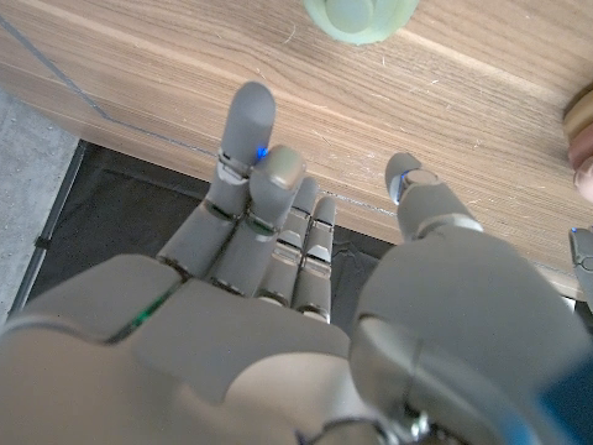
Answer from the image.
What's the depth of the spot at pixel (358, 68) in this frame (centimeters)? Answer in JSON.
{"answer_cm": 21.3}
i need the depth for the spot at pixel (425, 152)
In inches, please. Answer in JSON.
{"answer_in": 11.6}
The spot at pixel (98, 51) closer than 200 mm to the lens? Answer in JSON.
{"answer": false}
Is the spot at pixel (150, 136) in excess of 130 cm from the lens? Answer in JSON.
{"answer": false}
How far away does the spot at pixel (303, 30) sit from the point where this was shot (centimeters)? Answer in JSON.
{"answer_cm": 19.6}
